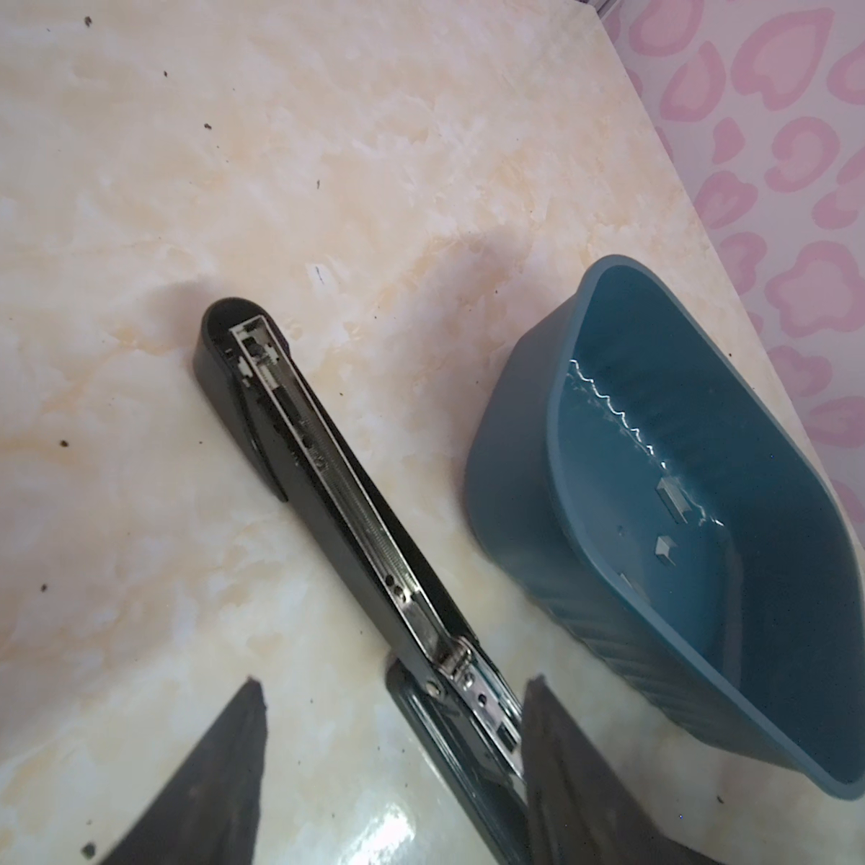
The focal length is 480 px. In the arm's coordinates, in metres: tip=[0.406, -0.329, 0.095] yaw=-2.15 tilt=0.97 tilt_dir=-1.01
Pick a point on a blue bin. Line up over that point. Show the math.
Blue bin: at (651, 506)
Where the gripper would land: (255, 683)
Gap right in the picture ≈ 0.233 m
Gap up in the picture ≈ 0.080 m
Picture right, in the arm's axes = (cos(yaw), sin(yaw)) = (cos(-2.15), sin(-2.15)) = (-0.547, -0.837)
Picture up, in the arm's axes = (-sin(yaw), cos(yaw)) = (0.837, -0.547)
Move = gap right × picture right + gap up × picture up = 0.233 × (-0.547, -0.837) + 0.080 × (0.837, -0.547) = (-0.060, -0.239) m
Target = tip + move = (0.406, -0.329) + (-0.060, -0.239) = (0.346, -0.568) m
Length of the move = √((-0.060)² + (-0.239)²) = 0.246 m
Lined up to begin with (within 0.02 m)? 0.246 ≥ 0.02, so no
